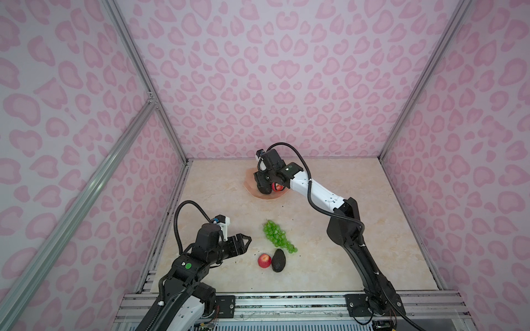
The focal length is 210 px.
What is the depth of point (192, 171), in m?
1.20
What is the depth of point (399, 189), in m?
1.12
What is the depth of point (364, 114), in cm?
105.2
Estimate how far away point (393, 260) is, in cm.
85.1
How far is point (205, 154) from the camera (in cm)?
125.0
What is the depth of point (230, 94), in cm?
97.4
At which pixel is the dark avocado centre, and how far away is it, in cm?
(278, 263), 80.0 cm
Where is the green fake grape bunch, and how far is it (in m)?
(272, 230), 0.907 m
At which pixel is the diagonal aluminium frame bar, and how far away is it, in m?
(150, 104), 0.908 m
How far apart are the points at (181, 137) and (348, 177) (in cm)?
95.8
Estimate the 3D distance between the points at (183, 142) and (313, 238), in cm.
87.6
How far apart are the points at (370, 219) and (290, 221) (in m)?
0.37
